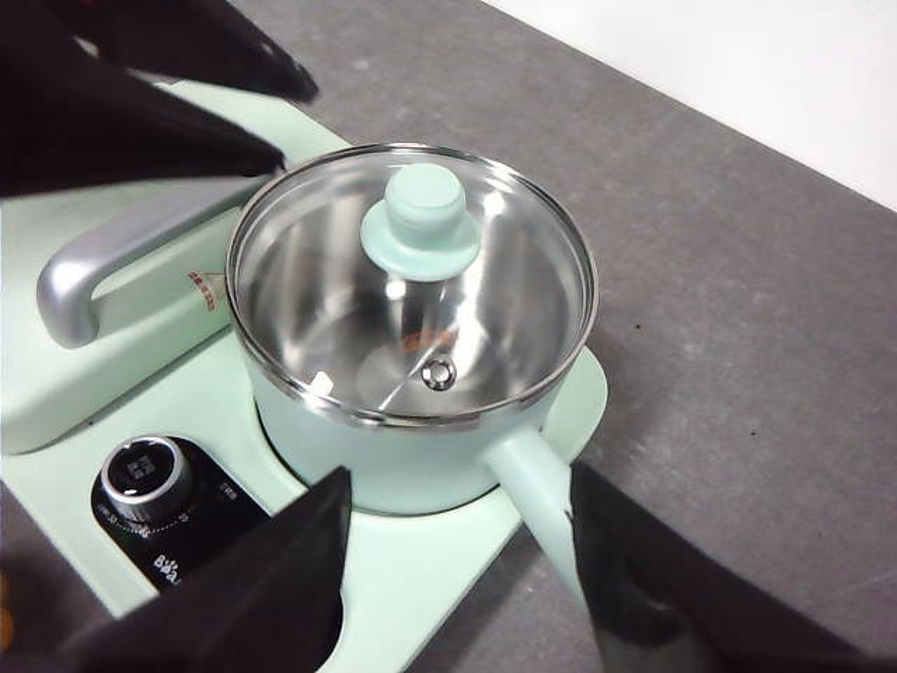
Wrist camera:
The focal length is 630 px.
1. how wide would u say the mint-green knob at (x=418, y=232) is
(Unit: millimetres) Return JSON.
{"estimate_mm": 43}
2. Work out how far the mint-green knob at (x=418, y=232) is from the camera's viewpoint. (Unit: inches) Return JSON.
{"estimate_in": 9.5}
